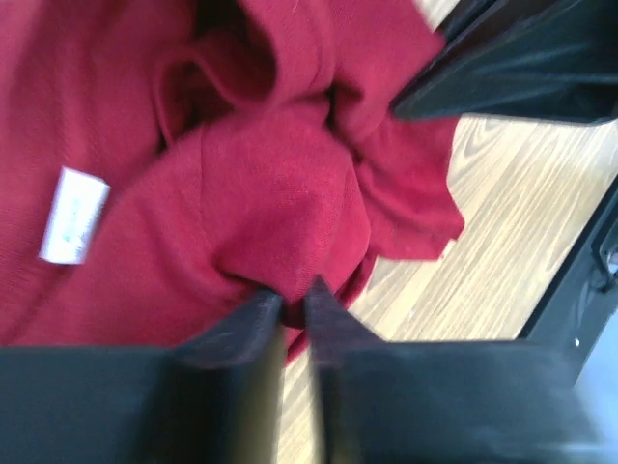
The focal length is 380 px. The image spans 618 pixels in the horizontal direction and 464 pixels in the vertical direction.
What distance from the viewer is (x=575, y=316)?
40.8 centimetres

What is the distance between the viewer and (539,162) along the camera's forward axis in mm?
334

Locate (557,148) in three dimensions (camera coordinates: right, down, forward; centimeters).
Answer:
(22.7, -8.2, 34.5)

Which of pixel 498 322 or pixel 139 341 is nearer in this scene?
pixel 139 341

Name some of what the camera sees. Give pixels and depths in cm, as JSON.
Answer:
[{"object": "dark red t-shirt", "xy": [270, 193], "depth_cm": 12.3}, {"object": "white label", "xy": [72, 215], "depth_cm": 11.8}]

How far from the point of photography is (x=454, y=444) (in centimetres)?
2.9

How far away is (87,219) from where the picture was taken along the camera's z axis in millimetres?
121

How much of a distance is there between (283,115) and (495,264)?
0.876 feet

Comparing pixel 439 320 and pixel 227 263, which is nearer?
pixel 227 263

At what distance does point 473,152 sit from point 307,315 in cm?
24.3

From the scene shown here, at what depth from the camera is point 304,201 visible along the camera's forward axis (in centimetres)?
12.3

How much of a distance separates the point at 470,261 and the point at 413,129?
152 mm

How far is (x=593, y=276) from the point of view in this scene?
16.26 inches

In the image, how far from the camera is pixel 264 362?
7.5 centimetres

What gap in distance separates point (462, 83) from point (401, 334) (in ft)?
0.632

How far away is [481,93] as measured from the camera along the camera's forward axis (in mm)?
142

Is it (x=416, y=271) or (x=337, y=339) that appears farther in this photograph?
(x=416, y=271)

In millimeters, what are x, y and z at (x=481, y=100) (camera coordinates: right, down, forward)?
(66, -53, 145)
